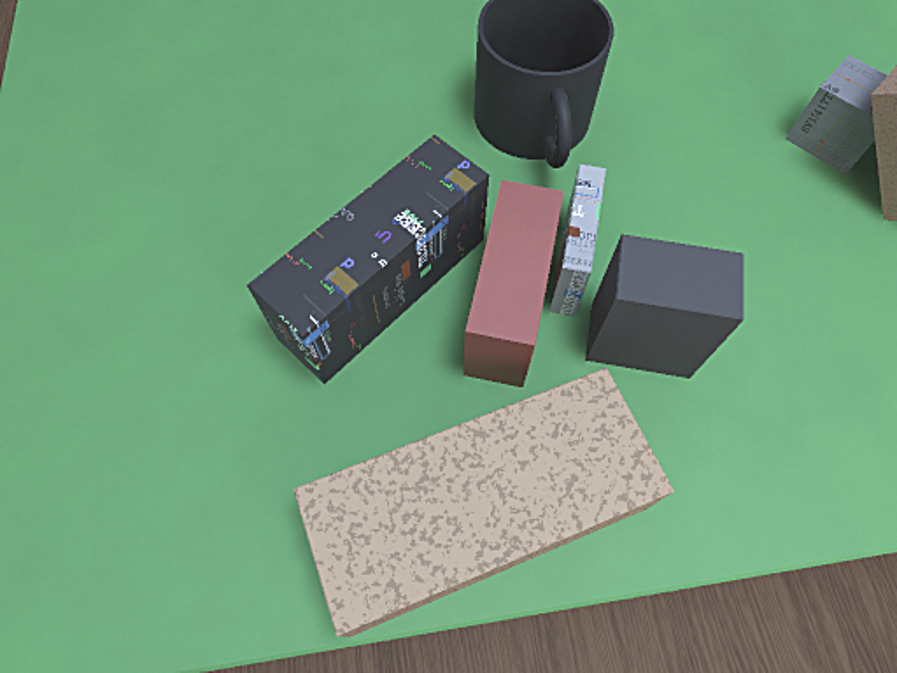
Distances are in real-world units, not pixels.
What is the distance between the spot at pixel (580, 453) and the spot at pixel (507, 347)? Around 69 mm
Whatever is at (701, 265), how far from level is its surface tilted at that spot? Around 0°
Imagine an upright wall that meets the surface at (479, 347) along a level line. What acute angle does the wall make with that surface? Around 0°
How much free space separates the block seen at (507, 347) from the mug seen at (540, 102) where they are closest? Around 44 mm
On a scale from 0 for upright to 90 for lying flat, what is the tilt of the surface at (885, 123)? Around 0°
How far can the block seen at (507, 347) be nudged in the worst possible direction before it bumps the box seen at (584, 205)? Around 7 mm
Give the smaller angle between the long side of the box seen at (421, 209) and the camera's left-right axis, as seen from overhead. Around 47°
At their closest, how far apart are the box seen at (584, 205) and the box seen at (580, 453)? Around 57 mm
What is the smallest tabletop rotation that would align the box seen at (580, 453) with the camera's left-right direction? Around 22°
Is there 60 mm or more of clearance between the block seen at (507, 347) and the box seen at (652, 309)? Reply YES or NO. NO
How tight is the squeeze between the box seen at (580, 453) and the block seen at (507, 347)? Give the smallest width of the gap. Around 22 mm
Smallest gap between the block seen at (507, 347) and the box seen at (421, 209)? Around 7 mm
